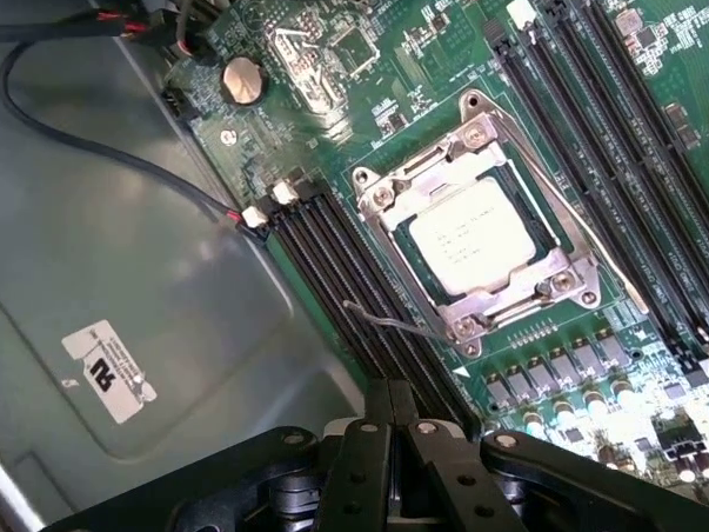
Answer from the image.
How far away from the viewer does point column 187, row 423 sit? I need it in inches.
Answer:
6.1
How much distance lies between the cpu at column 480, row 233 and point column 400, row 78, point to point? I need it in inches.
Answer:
2.9
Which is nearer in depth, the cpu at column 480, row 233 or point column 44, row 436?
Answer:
point column 44, row 436
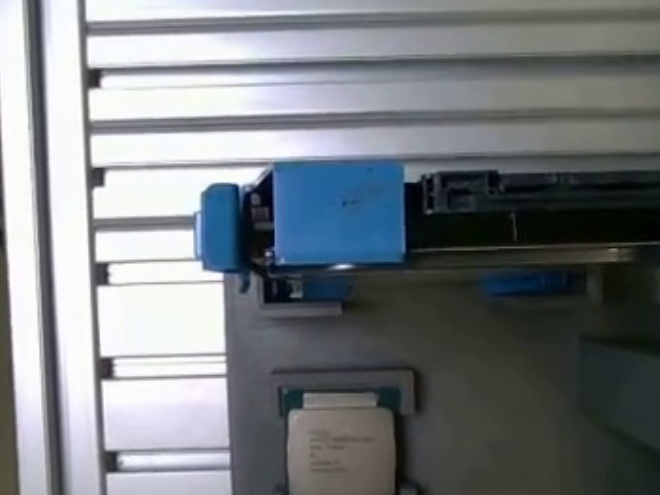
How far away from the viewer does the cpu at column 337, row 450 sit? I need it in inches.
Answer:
11.0
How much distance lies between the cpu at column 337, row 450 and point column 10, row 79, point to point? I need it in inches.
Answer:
7.7
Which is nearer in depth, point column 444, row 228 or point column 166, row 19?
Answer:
point column 444, row 228
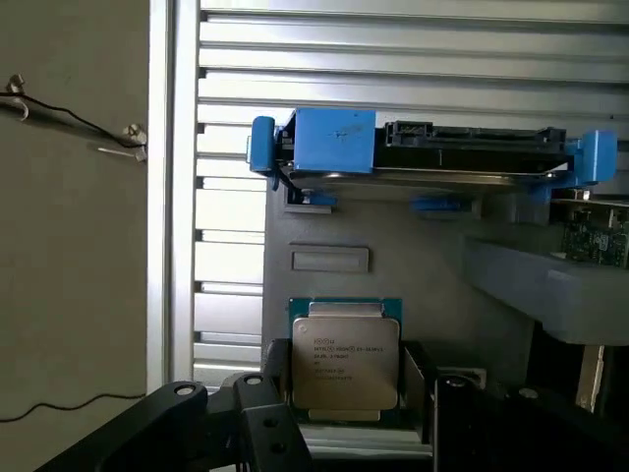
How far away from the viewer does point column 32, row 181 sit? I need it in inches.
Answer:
44.0
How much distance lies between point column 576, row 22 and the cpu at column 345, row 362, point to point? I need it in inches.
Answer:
11.4
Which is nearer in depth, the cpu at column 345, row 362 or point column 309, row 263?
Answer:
cpu at column 345, row 362
